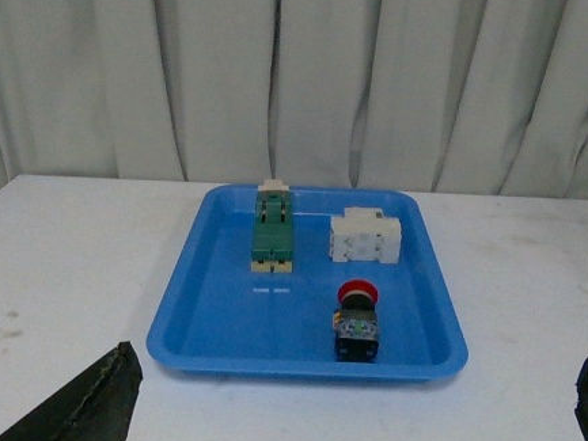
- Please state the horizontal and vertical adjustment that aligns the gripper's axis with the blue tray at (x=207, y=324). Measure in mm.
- Aligning the claw with the blue tray at (x=207, y=324) in the gripper frame takes 97 mm left and 258 mm down.
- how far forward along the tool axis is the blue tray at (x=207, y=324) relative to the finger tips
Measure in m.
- The blue tray at (x=207, y=324) lies ahead of the gripper tips, along the gripper axis, by 0.325 m.
